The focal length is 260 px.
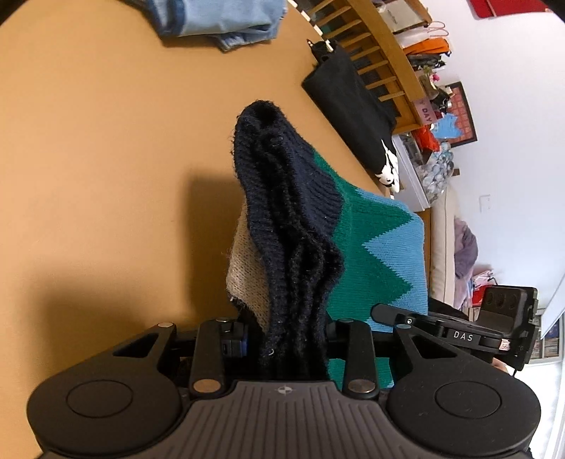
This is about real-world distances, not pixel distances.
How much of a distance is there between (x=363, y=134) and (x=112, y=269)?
1.350 feet

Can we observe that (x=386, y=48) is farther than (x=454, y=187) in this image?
No

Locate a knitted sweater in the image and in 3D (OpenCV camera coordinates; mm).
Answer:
(374, 243), at (82, -6, 218)

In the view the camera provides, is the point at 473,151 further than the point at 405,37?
Yes

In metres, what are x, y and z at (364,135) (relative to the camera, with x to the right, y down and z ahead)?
(0.145, -0.194, 0.404)

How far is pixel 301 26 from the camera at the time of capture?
35.6 cm

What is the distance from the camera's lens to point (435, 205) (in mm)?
1242

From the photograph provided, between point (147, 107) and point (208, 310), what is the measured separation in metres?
0.166

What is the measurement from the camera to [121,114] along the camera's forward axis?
0.501ft

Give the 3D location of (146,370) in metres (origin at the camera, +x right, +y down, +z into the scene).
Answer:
(-0.037, 0.034, 0.064)

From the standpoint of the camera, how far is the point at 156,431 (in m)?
0.044

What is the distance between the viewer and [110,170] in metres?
0.150

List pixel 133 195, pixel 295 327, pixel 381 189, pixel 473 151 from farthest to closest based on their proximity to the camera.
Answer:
pixel 473 151 → pixel 381 189 → pixel 133 195 → pixel 295 327

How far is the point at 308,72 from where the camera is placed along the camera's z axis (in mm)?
344

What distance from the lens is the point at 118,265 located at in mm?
152

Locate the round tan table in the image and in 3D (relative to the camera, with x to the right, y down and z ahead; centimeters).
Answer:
(105, 141), at (-11.9, -7.6, 14.6)

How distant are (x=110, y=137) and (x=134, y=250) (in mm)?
83

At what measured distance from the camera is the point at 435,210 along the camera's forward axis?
1.239 metres

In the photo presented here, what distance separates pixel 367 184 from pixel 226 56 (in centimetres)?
32.2
